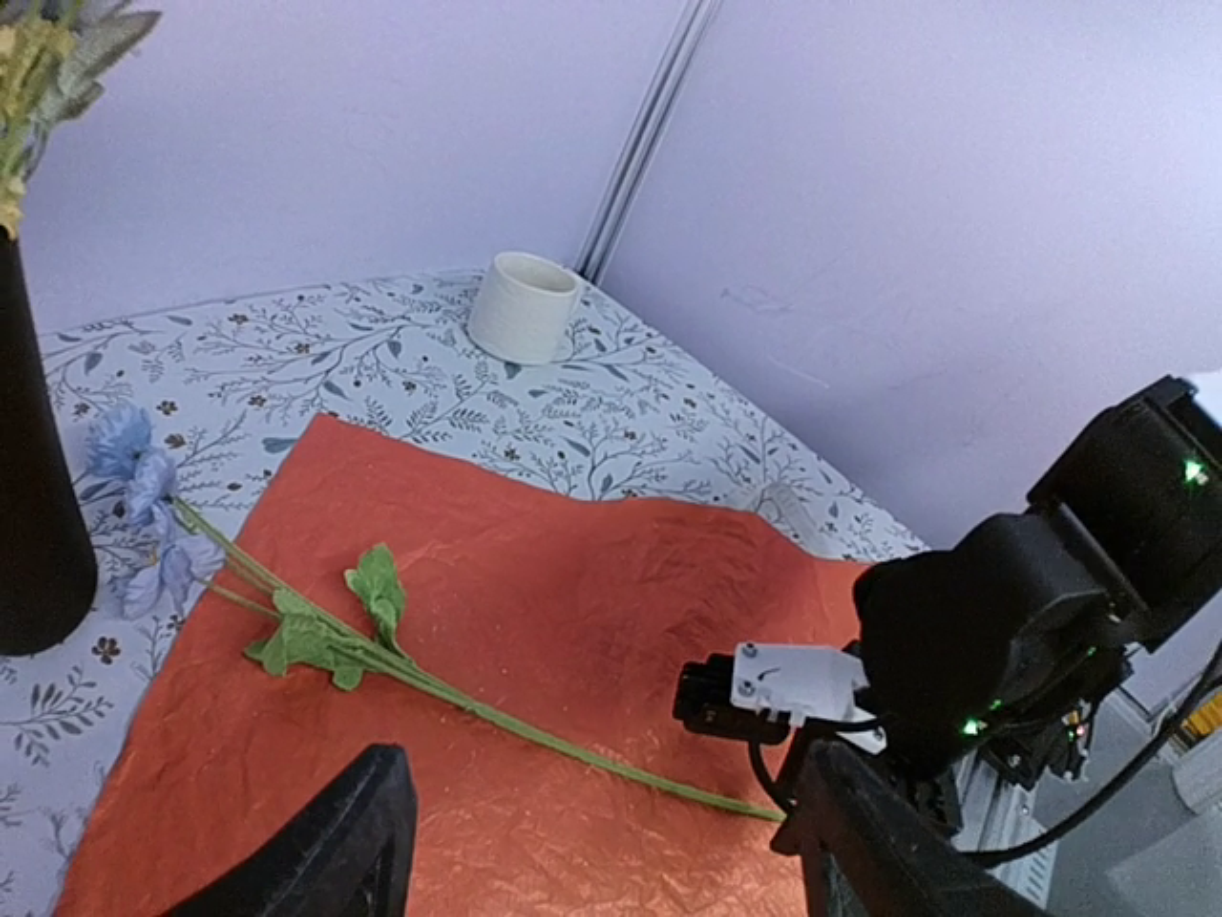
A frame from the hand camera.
> Measure the width of the white mug from the image. Roughly is fine.
approx. 4 inches
> The orange sheet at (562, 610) or the white mug, farther from camera?
the white mug
